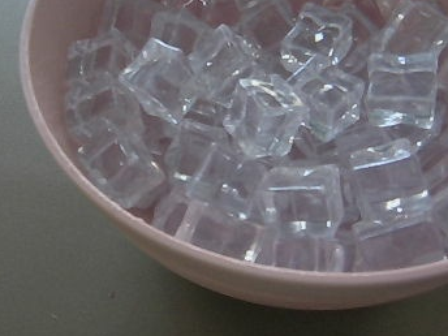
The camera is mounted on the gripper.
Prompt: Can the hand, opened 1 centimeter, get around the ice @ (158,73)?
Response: Nope

